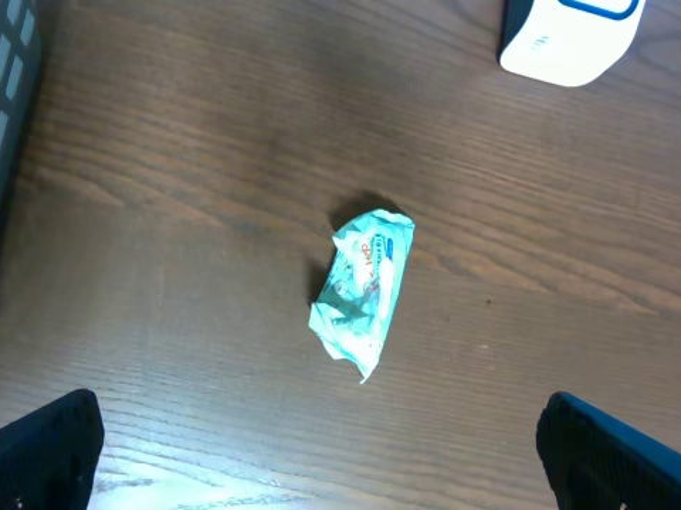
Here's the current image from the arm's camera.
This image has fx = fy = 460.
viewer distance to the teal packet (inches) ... 12.5
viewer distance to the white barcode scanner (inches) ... 14.1
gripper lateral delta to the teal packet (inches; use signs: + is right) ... 1.0
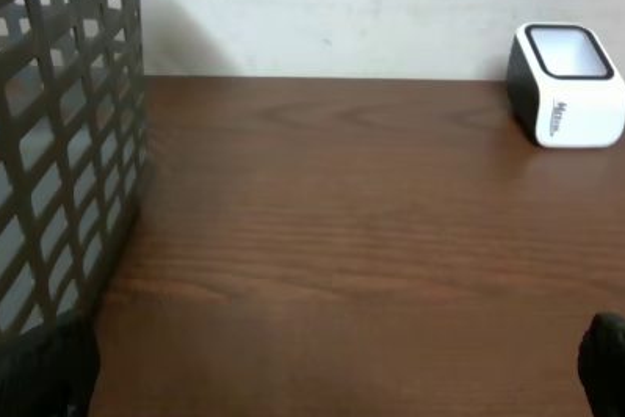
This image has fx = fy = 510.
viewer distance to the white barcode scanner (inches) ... 18.4
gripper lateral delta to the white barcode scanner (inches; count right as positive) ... 8.4
